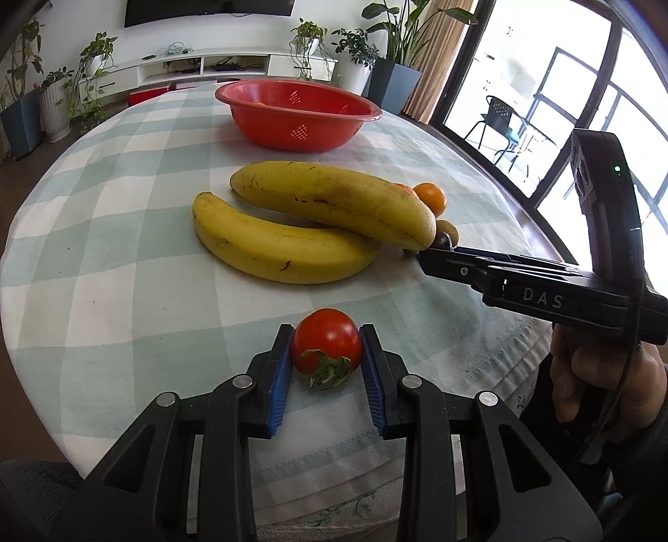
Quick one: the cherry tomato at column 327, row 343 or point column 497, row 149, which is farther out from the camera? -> point column 497, row 149
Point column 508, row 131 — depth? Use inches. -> 70.7 inches
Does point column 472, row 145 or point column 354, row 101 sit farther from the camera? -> point column 472, row 145
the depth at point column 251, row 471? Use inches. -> 3.2 inches
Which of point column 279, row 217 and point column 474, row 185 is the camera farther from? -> point column 474, row 185
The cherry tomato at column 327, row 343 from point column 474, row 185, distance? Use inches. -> 14.2 inches
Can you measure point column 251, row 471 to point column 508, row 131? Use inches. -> 113.3 inches
